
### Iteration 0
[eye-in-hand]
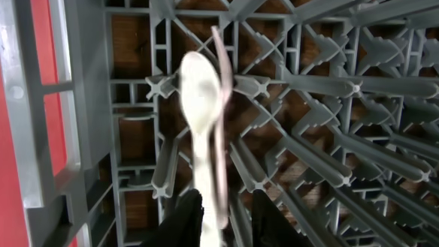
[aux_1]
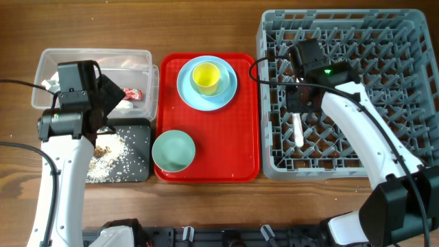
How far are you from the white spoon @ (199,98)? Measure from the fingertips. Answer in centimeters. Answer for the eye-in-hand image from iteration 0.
9.2

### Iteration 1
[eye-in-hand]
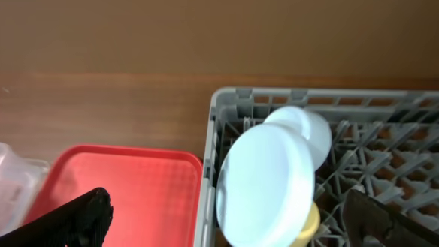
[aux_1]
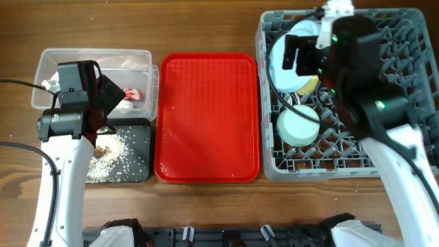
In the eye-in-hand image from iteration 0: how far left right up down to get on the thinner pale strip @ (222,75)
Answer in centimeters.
left: 0.3, then up: 2.2
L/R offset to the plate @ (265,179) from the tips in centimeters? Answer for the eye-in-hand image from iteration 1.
right: 4.8
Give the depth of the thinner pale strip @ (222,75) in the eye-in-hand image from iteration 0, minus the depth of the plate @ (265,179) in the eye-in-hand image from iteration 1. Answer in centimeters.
-12.6
